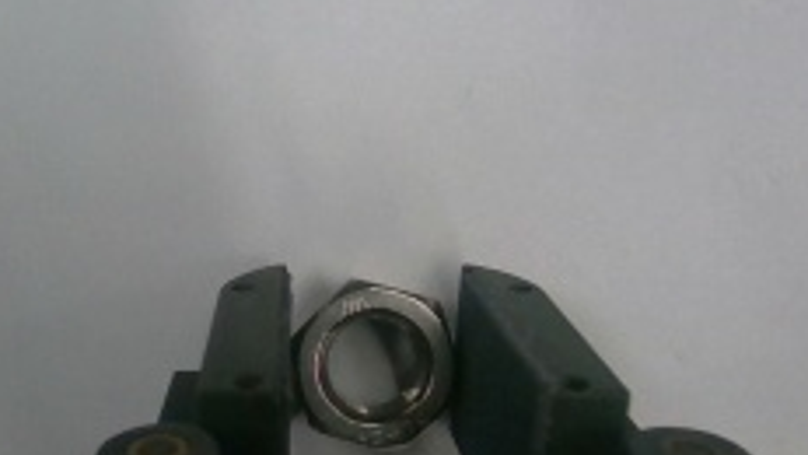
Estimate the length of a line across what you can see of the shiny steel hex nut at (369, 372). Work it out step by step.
Real size ~ 1.8 cm
Edge pixels: (353, 438), (391, 289)
Size in the image = sqrt((391 - 353)**2 + (438 - 289)**2) = 154 px
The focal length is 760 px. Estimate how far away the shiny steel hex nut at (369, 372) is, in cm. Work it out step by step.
Distance from the camera = focal length * real size / size in the image = 760 * 1.8 / 154 = 8.9 cm
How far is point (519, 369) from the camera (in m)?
0.076
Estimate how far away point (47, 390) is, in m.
0.114
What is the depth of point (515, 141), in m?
0.112
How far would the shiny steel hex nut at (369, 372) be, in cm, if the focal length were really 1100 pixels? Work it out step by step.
Distance from the camera = focal length * real size / size in the image = 1100 * 1.8 / 154 = 12.9 cm
